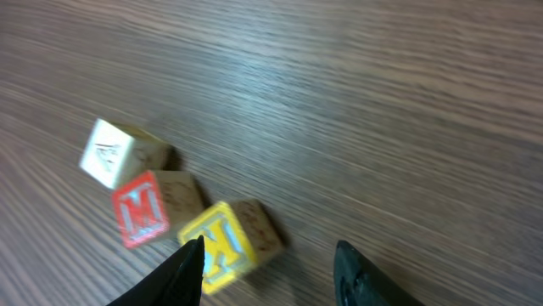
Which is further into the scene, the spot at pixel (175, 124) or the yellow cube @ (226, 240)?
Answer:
The spot at pixel (175, 124).
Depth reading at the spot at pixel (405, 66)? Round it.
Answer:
12 centimeters.
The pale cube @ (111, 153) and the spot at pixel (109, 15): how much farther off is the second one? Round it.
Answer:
6 centimeters.
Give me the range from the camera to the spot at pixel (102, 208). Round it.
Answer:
19 centimeters.
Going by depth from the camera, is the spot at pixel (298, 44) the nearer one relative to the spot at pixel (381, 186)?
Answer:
Nope.
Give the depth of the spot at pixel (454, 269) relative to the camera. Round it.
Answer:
11 centimeters.
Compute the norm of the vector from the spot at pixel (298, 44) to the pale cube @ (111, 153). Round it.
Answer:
11 centimeters.
